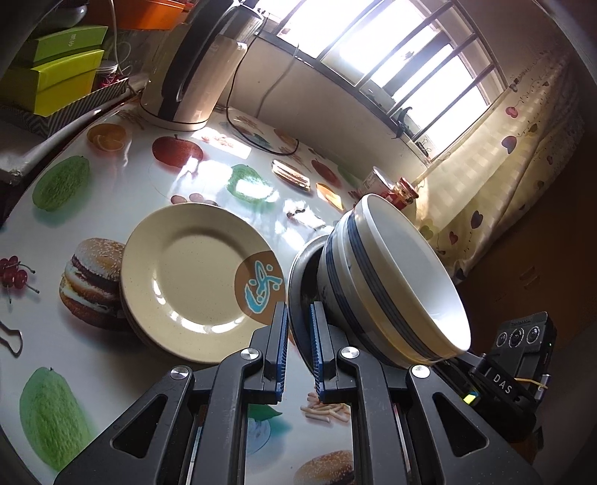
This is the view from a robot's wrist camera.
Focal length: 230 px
<question>hey which is further back, the dark plate seen at (299,284) or the electric kettle seen at (198,75)</question>
<answer>electric kettle</answer>
<question>In this image, which is closer: the spot at (311,400) or the spot at (180,344)?</question>
<answer>spot at (180,344)</answer>
<question>From where this photo was taken, how far away is the spot at (251,142)? I need it in m.</question>
<answer>0.423</answer>
<question>Report the depth value at the spot at (201,285). I need it in m.</question>
<answer>0.181</answer>
<question>Quick one: depth of the spot at (152,160)? I need it in m.</question>
<answer>0.244</answer>
<question>Which is nearer to the camera, would you say: the spot at (330,56) or the spot at (450,168)?</question>
<answer>spot at (330,56)</answer>
<question>How far apart, point to point, are the spot at (251,142) and the dark plate seen at (299,284)? I need it in m.</question>
<answer>0.392</answer>
